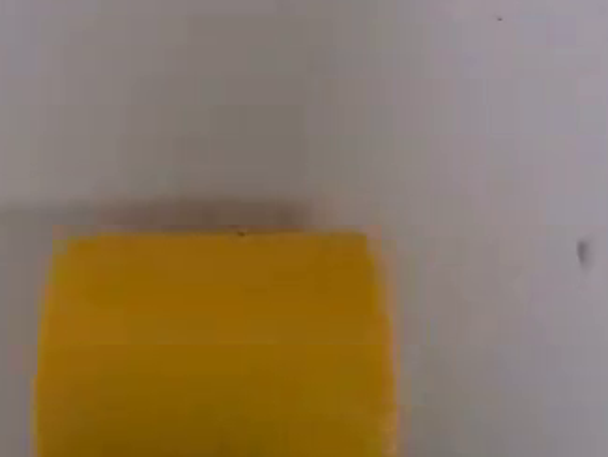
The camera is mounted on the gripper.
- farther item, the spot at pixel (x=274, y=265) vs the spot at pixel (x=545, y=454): spot at pixel (x=545, y=454)
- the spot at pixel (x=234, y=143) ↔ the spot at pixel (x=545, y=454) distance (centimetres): 5.5
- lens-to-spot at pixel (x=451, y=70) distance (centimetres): 7.9
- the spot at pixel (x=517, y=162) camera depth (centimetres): 8.2
